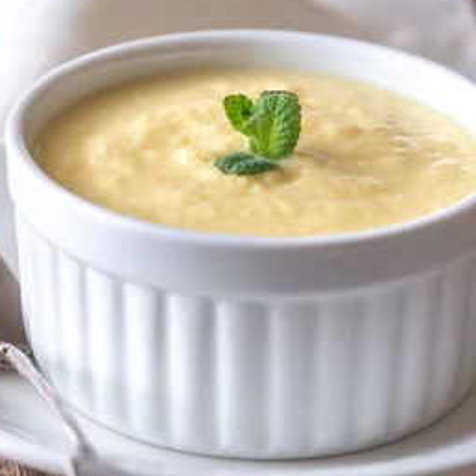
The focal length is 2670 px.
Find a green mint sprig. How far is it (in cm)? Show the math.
Location: (262, 131)
Opposite edges: (233, 174), (290, 91)
Apparent size = sqrt((290 - 233)^2 + (174 - 91)^2) = 101 px
True size ≈ 1.7 cm
Distance from the camera = focal length * true size / apparent size = 2670 * 1.7 / 101 = 44.9 cm
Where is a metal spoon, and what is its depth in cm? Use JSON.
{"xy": [2, 344], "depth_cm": 47.6}
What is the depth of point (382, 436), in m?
0.455
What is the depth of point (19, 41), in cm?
58.3
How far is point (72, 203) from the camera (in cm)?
44.9
